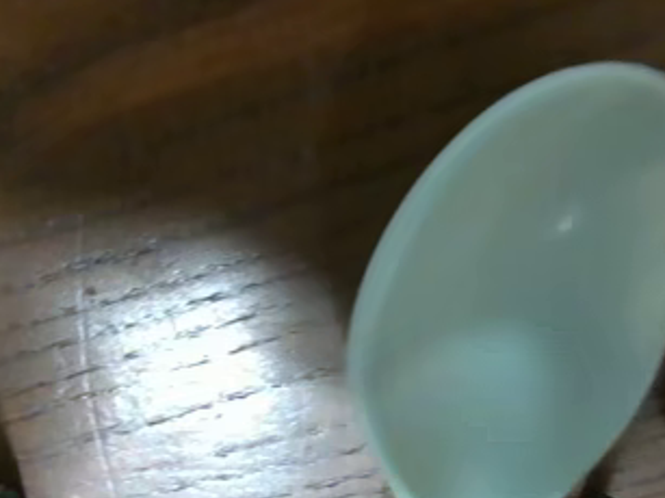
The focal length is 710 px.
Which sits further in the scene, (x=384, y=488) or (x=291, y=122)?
(x=384, y=488)

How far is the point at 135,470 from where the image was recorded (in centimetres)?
8.9

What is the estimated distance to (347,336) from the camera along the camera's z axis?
0.08 metres

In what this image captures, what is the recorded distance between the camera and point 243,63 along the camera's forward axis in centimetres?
6.7

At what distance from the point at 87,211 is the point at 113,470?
37mm

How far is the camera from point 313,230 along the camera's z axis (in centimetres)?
7.5

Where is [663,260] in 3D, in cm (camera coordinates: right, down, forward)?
(3.3, 0.1, 7.2)

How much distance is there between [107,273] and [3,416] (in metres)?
0.03

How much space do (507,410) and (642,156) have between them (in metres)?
0.03

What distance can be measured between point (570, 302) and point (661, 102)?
0.067ft

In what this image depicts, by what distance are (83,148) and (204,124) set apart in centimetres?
1.3

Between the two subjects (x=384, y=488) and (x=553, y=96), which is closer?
(x=553, y=96)

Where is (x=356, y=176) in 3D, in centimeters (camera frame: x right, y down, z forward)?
(0.2, -0.7, 7.2)

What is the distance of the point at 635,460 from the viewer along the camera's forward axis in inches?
3.56

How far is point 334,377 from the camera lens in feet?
0.27

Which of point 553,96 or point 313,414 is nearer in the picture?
point 553,96

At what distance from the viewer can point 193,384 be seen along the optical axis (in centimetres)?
8.3

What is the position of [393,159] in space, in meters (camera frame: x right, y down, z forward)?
(0.006, -0.009, 0.072)

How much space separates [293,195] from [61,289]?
2.8 cm

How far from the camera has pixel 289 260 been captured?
7.6 centimetres

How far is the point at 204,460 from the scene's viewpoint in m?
0.09
